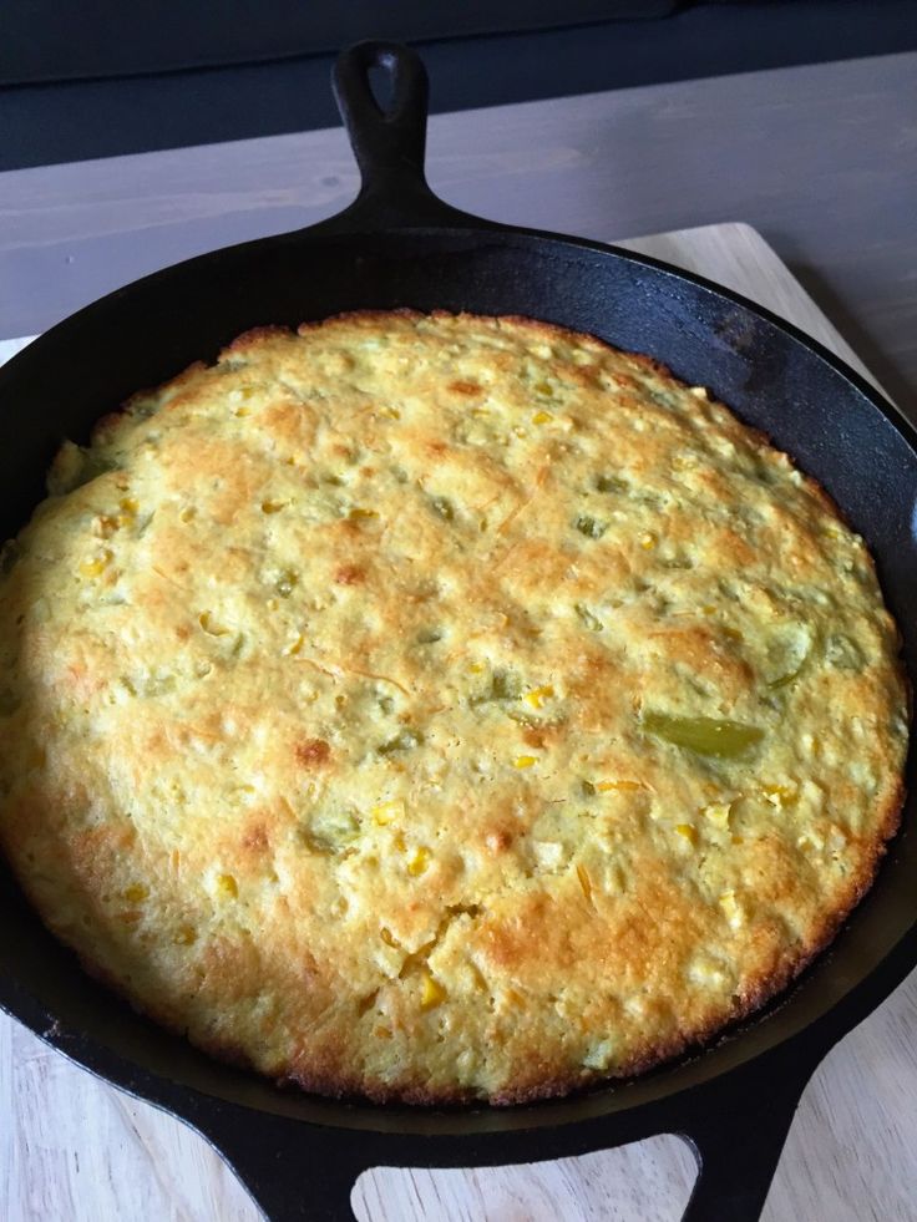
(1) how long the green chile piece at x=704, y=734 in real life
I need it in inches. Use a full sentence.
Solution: The physical length of the green chile piece at x=704, y=734 comes to roughly 1.4 in.
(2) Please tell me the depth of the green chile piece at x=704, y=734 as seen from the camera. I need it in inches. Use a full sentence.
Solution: The green chile piece at x=704, y=734 lies at roughly 20.7 in from the camera.
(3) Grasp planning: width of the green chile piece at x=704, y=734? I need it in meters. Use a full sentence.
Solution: The physical width of the green chile piece at x=704, y=734 comes out to 0.011 m.
